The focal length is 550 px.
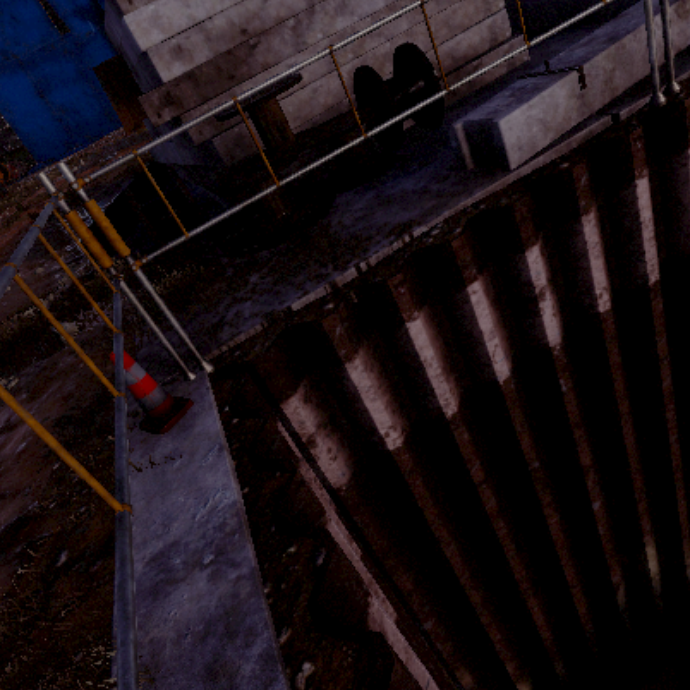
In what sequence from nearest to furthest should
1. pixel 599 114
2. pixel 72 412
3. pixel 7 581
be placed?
1. pixel 7 581
2. pixel 72 412
3. pixel 599 114

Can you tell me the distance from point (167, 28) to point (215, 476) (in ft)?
15.3

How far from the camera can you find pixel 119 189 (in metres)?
13.6

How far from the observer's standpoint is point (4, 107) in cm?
5013

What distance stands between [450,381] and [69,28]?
58360 millimetres

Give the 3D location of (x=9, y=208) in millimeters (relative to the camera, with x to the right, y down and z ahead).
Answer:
(-14735, -5906, 24981)

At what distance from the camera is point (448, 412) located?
413 centimetres

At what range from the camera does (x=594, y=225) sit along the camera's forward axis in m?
3.99

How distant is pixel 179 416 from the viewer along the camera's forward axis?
3185 millimetres

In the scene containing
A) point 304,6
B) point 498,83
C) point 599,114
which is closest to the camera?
point 599,114

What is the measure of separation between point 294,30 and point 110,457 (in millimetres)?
4667

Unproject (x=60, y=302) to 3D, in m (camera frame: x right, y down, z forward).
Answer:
(-3.26, -0.46, 6.45)

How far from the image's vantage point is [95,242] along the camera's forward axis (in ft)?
10.1

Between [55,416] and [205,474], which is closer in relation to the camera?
[205,474]

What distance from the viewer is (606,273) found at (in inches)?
169

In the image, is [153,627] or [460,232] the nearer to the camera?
[153,627]

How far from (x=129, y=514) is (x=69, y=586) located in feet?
5.02

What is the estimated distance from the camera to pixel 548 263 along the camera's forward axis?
13.5ft

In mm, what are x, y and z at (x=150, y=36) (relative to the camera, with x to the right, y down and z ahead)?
(-1815, -2863, 5360)

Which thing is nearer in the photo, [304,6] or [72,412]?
[72,412]

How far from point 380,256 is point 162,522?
2.31 metres

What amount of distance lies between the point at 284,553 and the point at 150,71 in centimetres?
570

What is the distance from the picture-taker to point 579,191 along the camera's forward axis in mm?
3830
